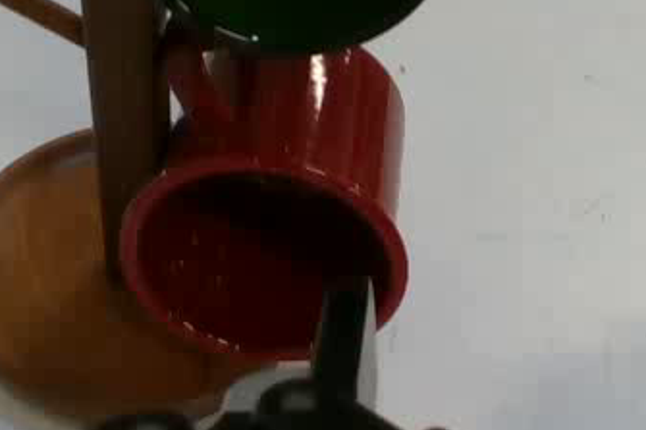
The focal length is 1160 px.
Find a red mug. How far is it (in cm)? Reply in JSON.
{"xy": [270, 203], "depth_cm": 47.8}
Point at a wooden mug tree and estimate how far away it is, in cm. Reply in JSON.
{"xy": [49, 313], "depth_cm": 46.5}
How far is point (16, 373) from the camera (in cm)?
44.6
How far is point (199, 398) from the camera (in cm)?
44.7
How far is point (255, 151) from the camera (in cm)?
37.5
